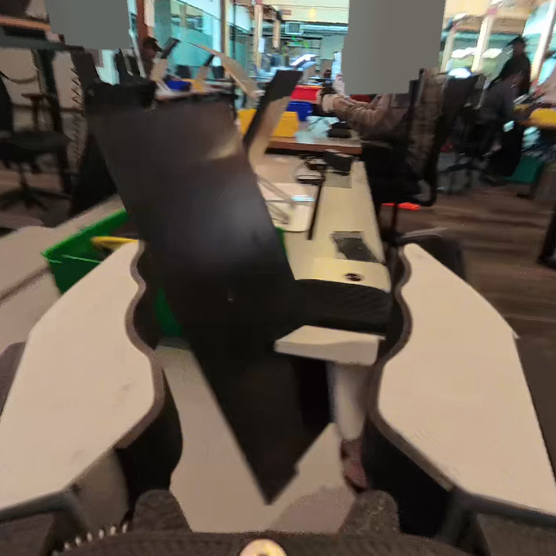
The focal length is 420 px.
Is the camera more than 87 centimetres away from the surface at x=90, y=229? No
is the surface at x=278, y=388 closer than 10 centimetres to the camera No
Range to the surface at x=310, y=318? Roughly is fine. 60 centimetres
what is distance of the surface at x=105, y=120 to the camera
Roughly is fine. 17 centimetres
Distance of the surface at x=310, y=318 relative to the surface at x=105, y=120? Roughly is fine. 46 centimetres
